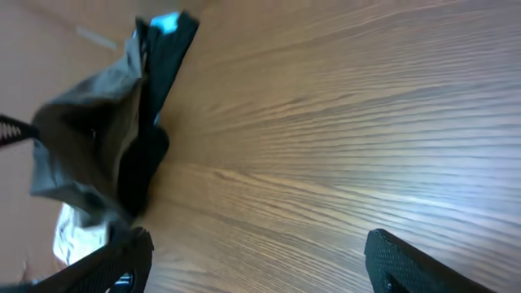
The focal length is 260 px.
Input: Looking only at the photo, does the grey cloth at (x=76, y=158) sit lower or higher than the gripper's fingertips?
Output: The grey cloth at (x=76, y=158) is higher in the photo.
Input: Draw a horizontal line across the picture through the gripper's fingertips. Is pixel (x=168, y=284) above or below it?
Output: Pixel (x=168, y=284) appears below the gripper's fingertips in the picture.
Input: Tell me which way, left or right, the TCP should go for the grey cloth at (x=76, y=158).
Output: The answer is left.
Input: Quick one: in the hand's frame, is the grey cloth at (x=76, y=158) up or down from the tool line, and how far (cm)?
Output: Go 12.2 cm down.
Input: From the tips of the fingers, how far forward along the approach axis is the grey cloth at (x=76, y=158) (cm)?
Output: Roughly 30.0 cm.
